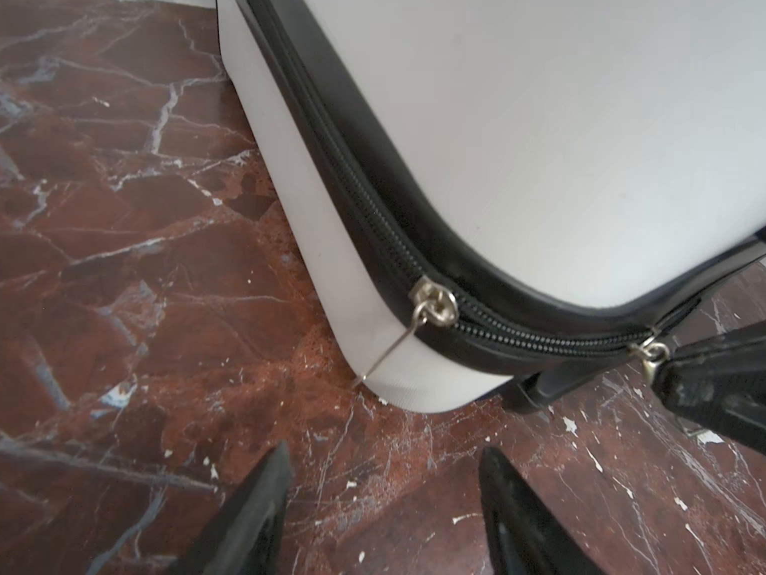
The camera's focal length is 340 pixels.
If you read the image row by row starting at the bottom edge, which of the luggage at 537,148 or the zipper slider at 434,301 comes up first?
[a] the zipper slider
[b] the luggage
a
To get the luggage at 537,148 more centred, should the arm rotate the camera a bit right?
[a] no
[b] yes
b
